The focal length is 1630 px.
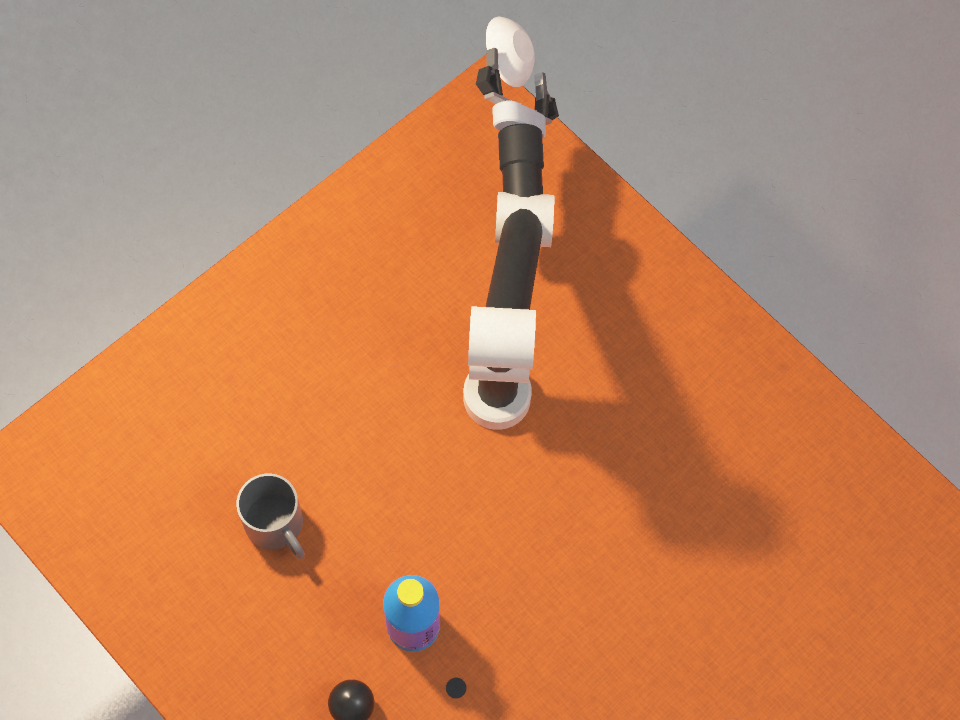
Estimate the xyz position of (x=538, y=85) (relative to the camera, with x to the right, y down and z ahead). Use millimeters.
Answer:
(80, -376, 2237)

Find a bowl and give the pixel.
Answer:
(511, 50)

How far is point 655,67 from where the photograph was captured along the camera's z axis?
345.9 cm

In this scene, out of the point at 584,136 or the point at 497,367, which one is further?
the point at 584,136

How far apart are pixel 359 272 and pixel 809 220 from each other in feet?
4.50

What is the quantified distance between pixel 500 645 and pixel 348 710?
0.699 ft

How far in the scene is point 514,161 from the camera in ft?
7.02

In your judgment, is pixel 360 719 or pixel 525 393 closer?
pixel 360 719

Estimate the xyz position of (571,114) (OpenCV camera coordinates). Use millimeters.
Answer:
(191, -513, 3411)

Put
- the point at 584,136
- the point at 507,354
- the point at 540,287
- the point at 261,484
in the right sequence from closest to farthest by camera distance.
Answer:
1. the point at 507,354
2. the point at 261,484
3. the point at 540,287
4. the point at 584,136

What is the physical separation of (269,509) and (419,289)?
0.37 meters

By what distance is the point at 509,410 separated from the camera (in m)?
2.13

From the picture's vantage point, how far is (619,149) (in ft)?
11.09

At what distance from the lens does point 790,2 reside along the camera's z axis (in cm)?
352.9

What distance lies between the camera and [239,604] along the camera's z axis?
206.3cm

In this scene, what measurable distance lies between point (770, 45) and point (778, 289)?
0.58 m

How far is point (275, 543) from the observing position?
6.787 feet

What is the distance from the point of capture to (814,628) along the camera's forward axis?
6.770 feet

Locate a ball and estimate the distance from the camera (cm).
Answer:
(351,701), 196.2 cm
